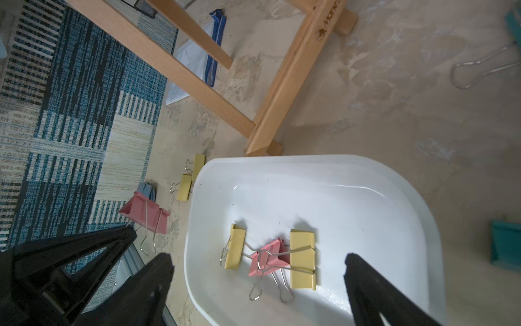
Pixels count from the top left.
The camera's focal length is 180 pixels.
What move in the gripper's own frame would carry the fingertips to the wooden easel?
2.5in to the right, 4.9in up, 5.7in forward.
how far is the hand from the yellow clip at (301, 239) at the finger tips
Approx. 4.4in.
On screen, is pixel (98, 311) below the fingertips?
Yes.
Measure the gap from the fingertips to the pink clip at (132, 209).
Approx. 6.3in.
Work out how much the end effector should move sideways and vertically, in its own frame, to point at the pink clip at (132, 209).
5.2in to the left, 1.5in down.
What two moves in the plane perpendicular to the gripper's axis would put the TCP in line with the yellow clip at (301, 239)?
1.8in to the right, 2.7in down.
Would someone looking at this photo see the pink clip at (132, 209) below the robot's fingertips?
No.
